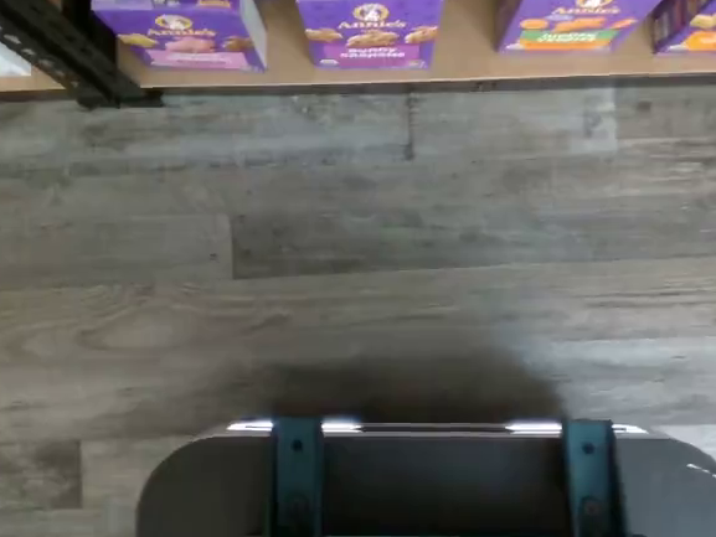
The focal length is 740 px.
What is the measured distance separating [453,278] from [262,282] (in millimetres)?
245

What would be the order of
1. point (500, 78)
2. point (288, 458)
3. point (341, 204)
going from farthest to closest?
point (341, 204) → point (500, 78) → point (288, 458)

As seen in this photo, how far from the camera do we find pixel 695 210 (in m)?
0.953

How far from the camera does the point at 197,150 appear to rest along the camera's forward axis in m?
0.978

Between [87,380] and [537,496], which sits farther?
[87,380]

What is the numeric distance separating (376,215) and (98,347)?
39.2 cm

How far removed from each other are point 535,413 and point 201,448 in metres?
0.473

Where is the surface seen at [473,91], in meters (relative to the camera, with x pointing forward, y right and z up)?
(0.972, 0.150, 0.230)

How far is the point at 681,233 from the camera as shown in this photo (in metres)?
0.951

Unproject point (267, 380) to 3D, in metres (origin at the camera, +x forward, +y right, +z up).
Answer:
(0.954, -0.115, -0.142)

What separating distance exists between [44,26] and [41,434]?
0.509 m

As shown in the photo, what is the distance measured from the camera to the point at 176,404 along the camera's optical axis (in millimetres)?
956

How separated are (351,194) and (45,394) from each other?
0.463 metres

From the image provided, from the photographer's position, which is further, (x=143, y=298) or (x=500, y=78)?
(x=143, y=298)

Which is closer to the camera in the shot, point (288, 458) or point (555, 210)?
point (288, 458)

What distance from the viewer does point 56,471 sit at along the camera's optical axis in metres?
0.951

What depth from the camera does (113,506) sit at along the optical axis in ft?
3.101

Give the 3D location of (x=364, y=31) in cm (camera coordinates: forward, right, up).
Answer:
(78.4, 0.7, 24.6)

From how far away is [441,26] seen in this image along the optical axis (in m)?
0.908

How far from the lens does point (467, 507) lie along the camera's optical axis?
2.012 ft

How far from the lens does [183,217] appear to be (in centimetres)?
97.2

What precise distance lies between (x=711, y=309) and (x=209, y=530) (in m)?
0.676

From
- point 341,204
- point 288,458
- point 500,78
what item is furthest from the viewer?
point 341,204
